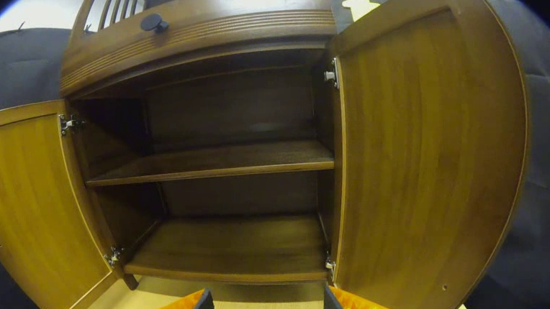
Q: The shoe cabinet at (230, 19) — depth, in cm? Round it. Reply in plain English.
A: The shoe cabinet at (230, 19) appears at a camera distance of 30 cm.
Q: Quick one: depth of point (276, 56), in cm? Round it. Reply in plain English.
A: The depth of point (276, 56) is 40 cm.
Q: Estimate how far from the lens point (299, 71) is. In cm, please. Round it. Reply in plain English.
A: The photo places point (299, 71) at a depth of 63 cm.
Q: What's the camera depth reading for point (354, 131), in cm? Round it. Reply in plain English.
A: Point (354, 131) has a depth from the camera of 30 cm.
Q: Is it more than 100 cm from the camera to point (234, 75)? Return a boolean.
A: False
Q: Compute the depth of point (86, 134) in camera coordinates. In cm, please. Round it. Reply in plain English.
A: Relative to the camera, point (86, 134) sits at a depth of 40 cm.
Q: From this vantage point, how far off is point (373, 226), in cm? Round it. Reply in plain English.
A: Point (373, 226) is at a depth of 24 cm.
